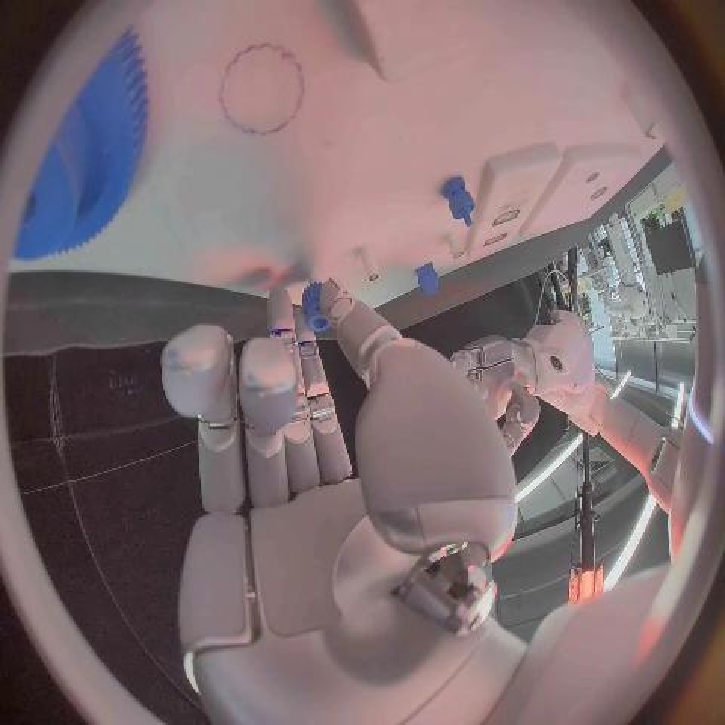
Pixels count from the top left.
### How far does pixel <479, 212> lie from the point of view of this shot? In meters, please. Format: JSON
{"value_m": 0.115}

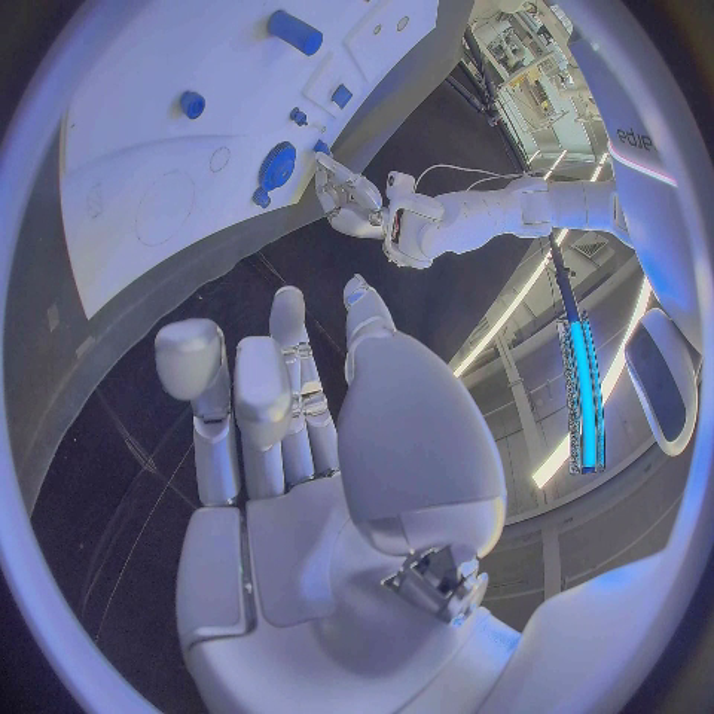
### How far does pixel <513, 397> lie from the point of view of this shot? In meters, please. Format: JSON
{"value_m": 1.986}

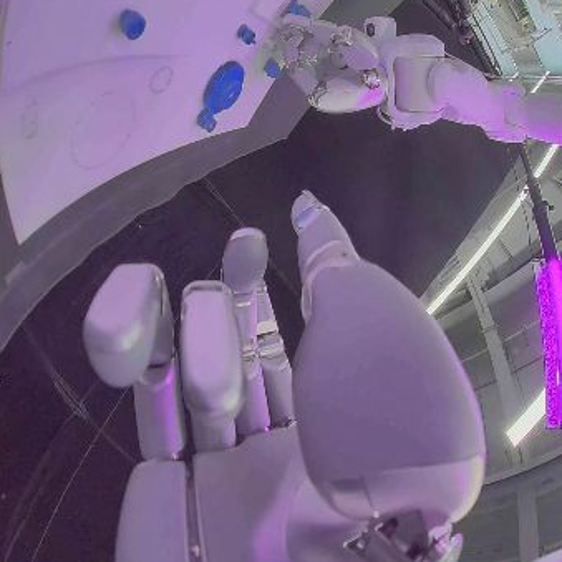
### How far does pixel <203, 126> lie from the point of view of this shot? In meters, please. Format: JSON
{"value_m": 0.257}

